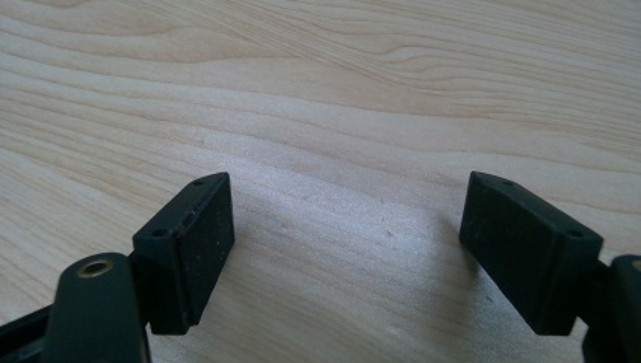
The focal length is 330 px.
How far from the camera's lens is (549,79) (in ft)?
0.55

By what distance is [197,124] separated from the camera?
15.9cm

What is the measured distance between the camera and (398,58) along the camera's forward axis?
17.5 cm

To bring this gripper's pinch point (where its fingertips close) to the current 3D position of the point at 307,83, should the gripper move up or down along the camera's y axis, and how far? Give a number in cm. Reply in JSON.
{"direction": "up", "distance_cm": 5.6}

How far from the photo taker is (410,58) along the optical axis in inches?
6.89

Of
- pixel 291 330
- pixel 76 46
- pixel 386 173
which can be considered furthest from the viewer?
pixel 76 46

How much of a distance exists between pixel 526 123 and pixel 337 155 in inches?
3.66

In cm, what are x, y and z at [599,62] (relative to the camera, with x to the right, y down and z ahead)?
(14.8, -6.3, 17.3)

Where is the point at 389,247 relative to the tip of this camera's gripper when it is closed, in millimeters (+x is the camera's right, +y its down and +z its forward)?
(19, 20, 21)

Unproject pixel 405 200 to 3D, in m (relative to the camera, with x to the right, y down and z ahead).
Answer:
(0.037, 0.008, 0.142)

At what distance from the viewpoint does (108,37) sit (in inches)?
7.25

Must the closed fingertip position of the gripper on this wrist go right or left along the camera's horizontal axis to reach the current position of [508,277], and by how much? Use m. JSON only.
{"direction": "right", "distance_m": 0.038}

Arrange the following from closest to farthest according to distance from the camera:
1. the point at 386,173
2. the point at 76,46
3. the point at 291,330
1. the point at 291,330
2. the point at 386,173
3. the point at 76,46

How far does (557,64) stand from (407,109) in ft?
0.29

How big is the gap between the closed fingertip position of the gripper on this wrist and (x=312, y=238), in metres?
0.03

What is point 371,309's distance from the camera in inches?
4.89

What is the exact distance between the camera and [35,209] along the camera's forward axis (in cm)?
14.3

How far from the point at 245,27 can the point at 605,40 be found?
0.20m

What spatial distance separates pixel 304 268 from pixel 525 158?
0.11 meters

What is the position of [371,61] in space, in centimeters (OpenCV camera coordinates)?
(2.7, -6.4, 17.4)

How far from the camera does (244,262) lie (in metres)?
0.13

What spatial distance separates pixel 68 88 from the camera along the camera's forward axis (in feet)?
0.56

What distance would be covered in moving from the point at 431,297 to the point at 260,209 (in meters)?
0.08

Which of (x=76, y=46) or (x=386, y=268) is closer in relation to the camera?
(x=386, y=268)

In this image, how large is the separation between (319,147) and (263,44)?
0.07 meters

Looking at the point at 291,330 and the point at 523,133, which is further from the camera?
the point at 523,133
